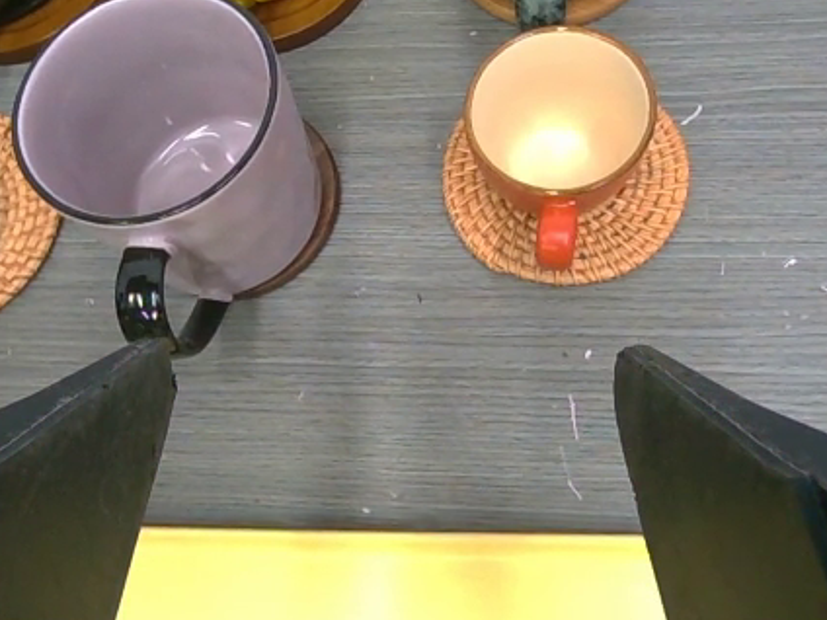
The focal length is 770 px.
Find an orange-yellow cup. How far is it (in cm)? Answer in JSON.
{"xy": [560, 112], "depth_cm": 26.4}
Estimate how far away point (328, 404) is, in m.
0.302
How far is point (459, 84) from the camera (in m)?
0.339
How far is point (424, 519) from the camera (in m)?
0.284
